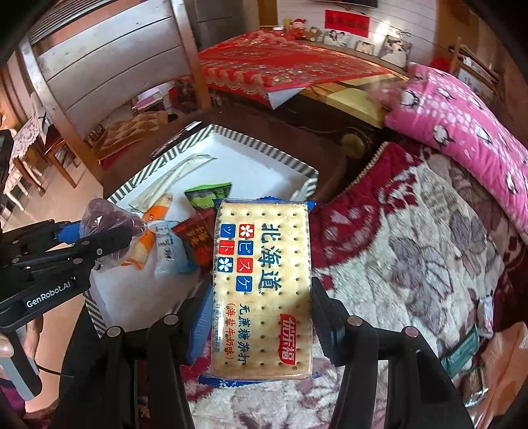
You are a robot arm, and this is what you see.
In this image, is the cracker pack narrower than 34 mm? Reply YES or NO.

NO.

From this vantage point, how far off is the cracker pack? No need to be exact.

Approximately 111 mm.

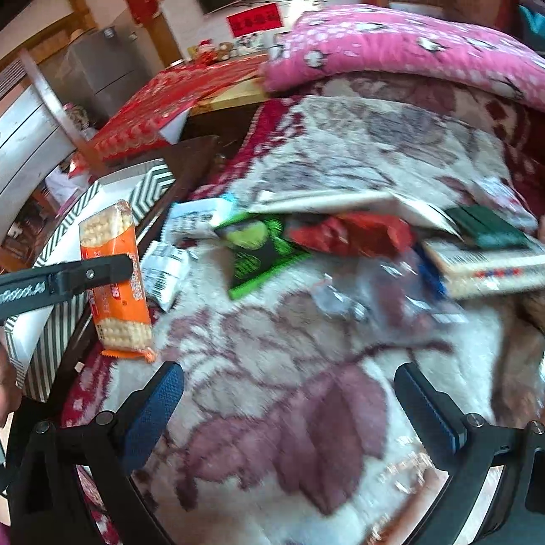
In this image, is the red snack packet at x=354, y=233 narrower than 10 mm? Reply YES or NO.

NO.

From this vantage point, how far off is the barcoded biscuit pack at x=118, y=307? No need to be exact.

Approximately 155 mm.

